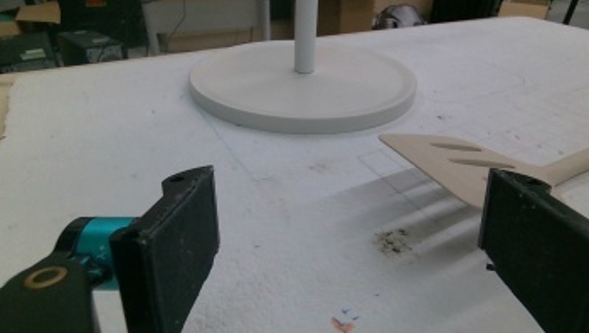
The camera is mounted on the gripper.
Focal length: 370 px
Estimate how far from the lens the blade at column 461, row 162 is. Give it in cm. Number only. 17.8
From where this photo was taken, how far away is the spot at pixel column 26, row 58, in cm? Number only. 131.1
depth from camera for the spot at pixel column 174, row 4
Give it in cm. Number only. 174.3
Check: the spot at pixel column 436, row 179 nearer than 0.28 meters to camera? yes
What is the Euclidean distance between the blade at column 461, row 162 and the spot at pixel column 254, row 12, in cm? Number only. 199.8
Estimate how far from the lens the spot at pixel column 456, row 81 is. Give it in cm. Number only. 36.6
